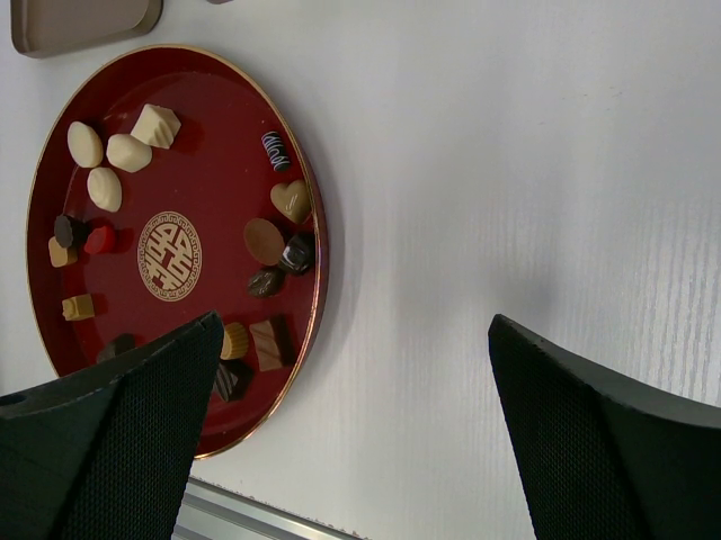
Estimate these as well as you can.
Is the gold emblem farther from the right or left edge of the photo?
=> right
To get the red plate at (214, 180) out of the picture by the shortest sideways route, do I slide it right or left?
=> left
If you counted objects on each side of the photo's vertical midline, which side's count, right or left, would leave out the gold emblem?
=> right
